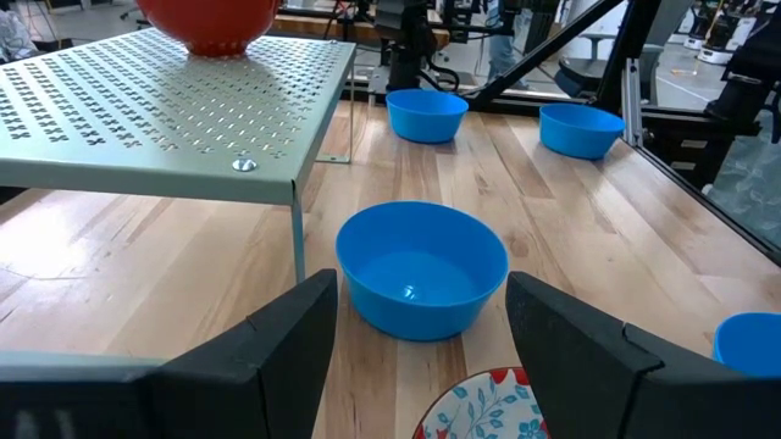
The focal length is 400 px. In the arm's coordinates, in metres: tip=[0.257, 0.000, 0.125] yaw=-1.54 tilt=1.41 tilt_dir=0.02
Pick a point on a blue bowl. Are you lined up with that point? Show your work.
Blue bowl: at (421, 268)
Spot straight below the gripper: below the picture
Error right in the picture ≈ 0.023 m
Error up in the picture ≈ 0.180 m
Picture right, in the arm's axes = (cos(yaw), sin(yaw)) = (cos(-1.54), sin(-1.54)) = (0.031, -1.000)
Picture up, in the arm's axes = (-sin(yaw), cos(yaw)) = (1.000, 0.031)
Move = error right · picture right + error up · picture up = 0.023 · (0.031, -1.000) + 0.180 · (1.000, 0.031) = (0.181, -0.017) m
New position = tip + move = (0.257, 0.000) + (0.181, -0.017) = (0.438, -0.017) m
Length of the move = √(0.181² + (-0.017)²) = 0.182 m
Lined up (within 0.02 m)? 0.182 ≥ 0.02, so no
